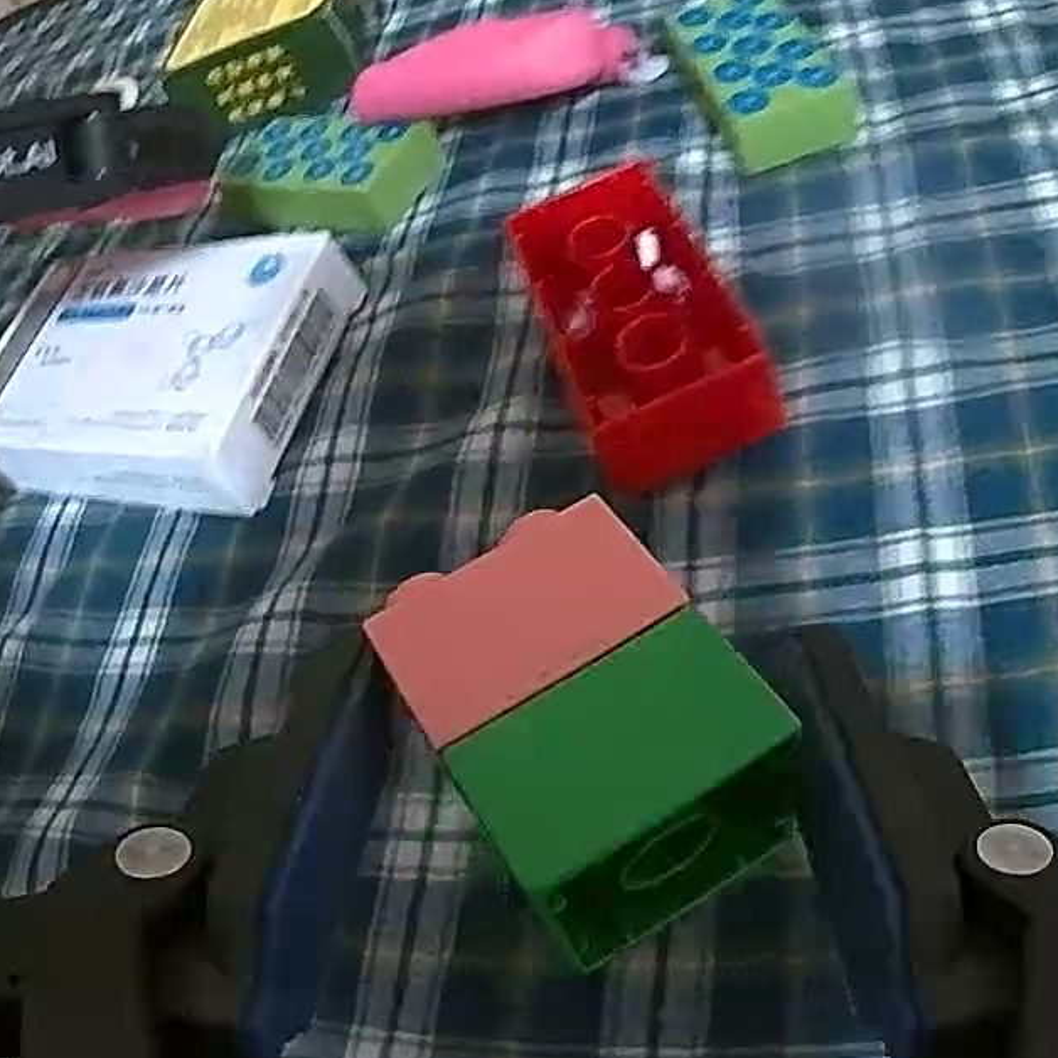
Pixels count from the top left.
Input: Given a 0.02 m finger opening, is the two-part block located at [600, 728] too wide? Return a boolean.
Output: True
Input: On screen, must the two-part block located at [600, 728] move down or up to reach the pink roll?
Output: Up
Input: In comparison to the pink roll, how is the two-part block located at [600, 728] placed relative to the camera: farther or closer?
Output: Closer
